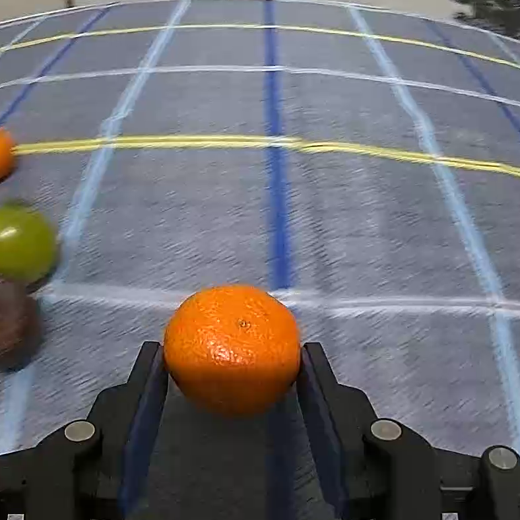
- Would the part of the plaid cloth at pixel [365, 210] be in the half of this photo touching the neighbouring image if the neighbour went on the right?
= yes
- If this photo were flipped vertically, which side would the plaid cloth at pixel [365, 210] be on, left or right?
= right
